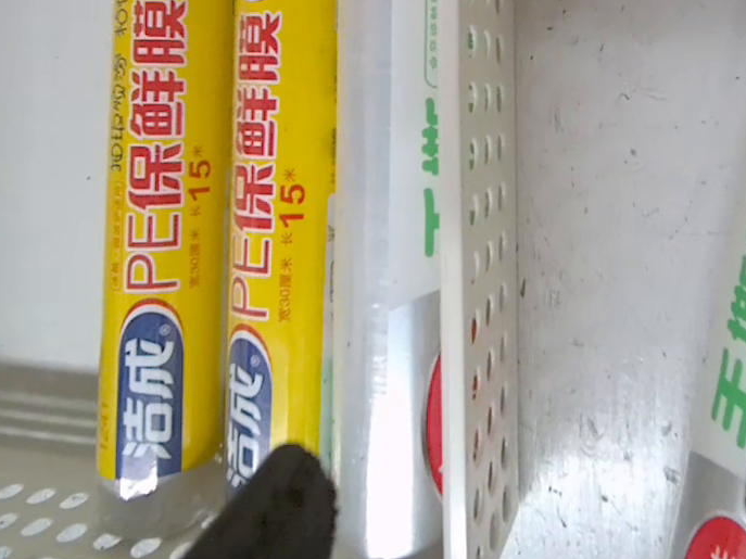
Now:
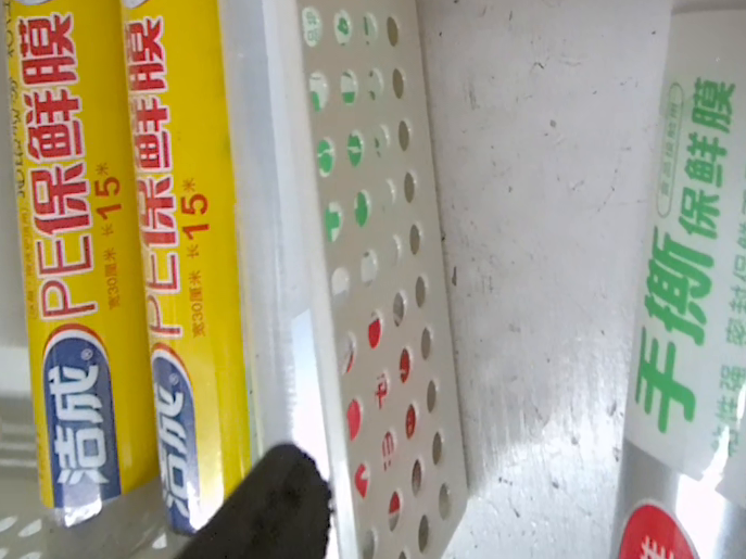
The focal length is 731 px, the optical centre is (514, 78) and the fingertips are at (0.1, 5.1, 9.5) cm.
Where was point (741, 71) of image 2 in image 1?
out of view
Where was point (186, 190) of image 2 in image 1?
[286, 179]
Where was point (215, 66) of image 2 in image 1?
[328, 65]
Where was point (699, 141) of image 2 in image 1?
out of view
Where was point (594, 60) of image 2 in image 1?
[679, 97]
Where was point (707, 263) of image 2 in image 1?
out of view
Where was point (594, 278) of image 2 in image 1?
[660, 301]
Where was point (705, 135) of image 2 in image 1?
out of view
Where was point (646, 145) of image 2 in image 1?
[723, 181]
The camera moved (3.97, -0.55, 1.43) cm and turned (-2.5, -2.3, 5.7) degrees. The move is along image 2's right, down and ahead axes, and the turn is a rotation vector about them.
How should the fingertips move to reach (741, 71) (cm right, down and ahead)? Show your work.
In image 1: out of view, so can't triangulate
Estimated depth: about 17.0 cm
Right of the camera = (x - centre x) * depth / focal length = (741 - 514) * 17.0 / 731 = 5.3 cm
Down from the camera = (y - centre y) * depth / focal length = (71 - 78) * 17.0 / 731 = -0.2 cm
From the fingertips = (right, down, depth) - fingertips = (5.3, -0.2, 17.0) - (0.1, 5.1, 9.5) = (5.2, -5.3, 7.5) cm
Between the fingers? no
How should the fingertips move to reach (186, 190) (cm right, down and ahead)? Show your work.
In image 1: (286, 179)
Lens distortion: small
Without the rotation = (286, 179) rotated by (2.5, 2.3, -5.7) degrees = (328, 166)
Shift in x = 328 - 186 = 142 px
Pixels from centre = 328 - 514 = -186 px
Depth = (focal length * move right - pixels from centre * move ahead) / shift = (731 * 3.97 - (-186) * 1.43) / 142 = (2902.07 - (-265.98)) / 142 = 3168.05 / 142 = 22.3 cm
Right of the camera: about -10.1 cm
Down from the camera: about 3.2 cm
From the fingertips = (right, down, depth) - fingertips = (-10.1, 3.2, 22.3) - (0.1, 5.1, 9.5) = (-10.2, -1.9, 12.8) cm
Between the fingers? no
